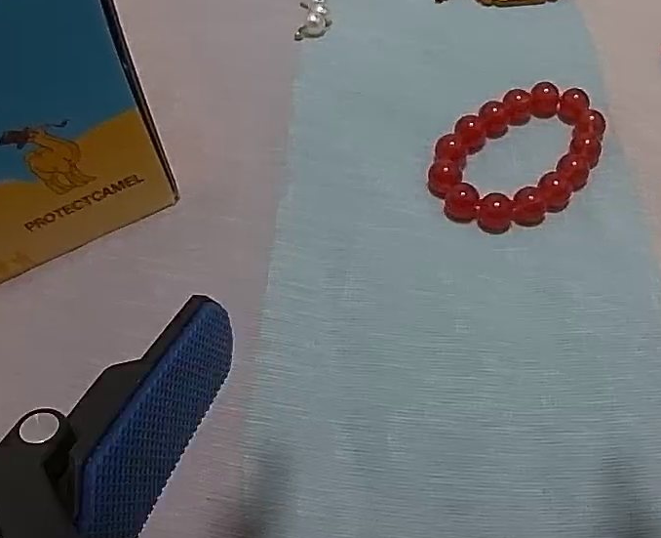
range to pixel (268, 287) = 22 cm.
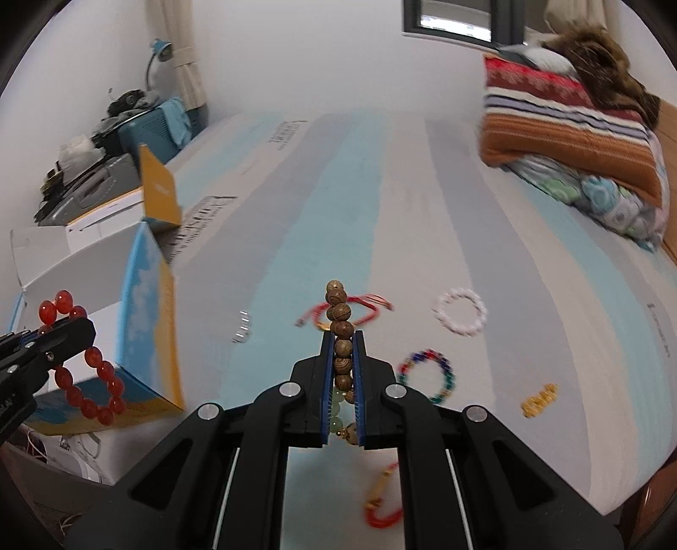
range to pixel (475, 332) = 29 cm.
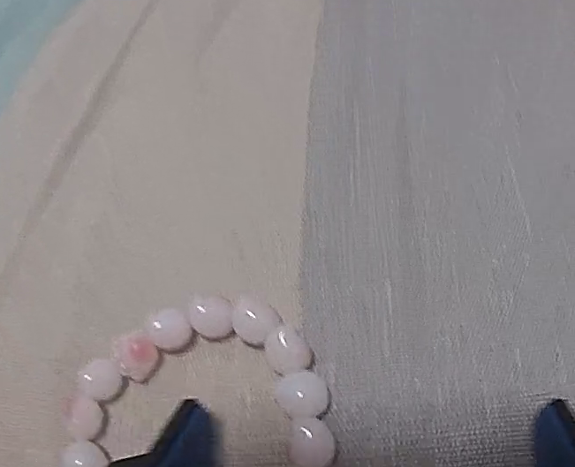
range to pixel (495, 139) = 16 cm.
